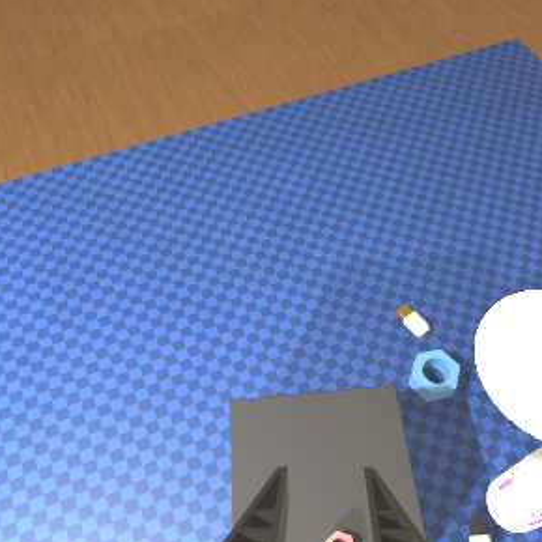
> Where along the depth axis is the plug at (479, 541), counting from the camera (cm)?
35.5 centimetres, roughly.
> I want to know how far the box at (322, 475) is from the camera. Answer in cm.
It's roughly 31.1 centimetres from the lens.
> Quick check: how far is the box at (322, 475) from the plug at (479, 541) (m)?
About 0.151 metres.
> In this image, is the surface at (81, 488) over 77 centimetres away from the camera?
No
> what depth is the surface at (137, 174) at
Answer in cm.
Close to 61.4 centimetres.
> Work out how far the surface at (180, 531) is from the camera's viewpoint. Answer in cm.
38.5 centimetres.
